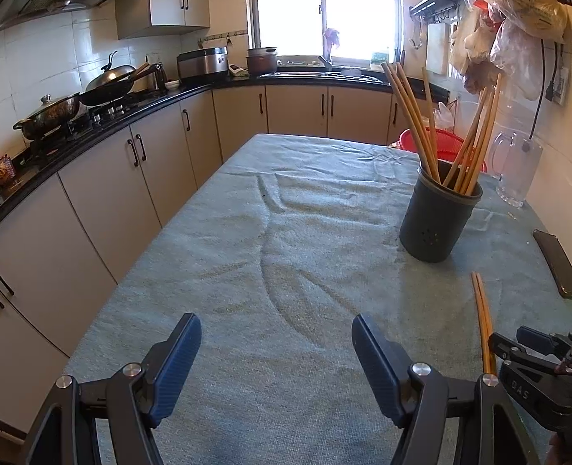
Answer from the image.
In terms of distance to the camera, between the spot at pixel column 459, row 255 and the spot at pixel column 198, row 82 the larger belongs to the spot at pixel column 198, row 82.
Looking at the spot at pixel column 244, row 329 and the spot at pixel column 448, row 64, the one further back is the spot at pixel column 448, row 64.
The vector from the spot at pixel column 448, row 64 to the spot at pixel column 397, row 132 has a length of 22.6 inches.
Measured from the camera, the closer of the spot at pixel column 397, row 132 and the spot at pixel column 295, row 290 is the spot at pixel column 295, row 290.
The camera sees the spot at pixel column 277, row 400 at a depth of 6.4 inches.
